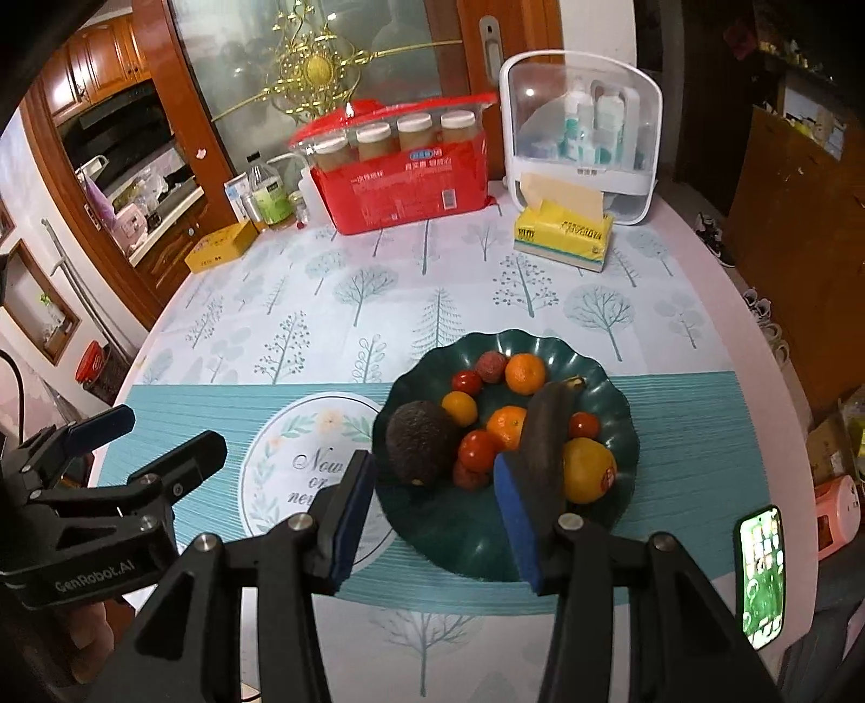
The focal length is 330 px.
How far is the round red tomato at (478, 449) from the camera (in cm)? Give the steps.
Physical size ~ 3.3 cm
Endpoints: (471, 470), (486, 430)
Size in the image = sqrt((486 - 471)**2 + (470 - 430)**2) = 43 px
Depth = focal length * physical size / size in the image = 330 * 3.3 / 43 = 25.3 cm
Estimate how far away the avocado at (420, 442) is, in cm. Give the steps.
Physical size ~ 6.9 cm
Endpoints: (410, 483), (432, 401)
Size in the image = sqrt((432 - 410)**2 + (483 - 401)**2) = 85 px
Depth = focal length * physical size / size in the image = 330 * 6.9 / 85 = 26.8 cm
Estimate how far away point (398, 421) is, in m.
0.262
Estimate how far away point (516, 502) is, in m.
0.090
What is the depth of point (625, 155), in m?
0.369
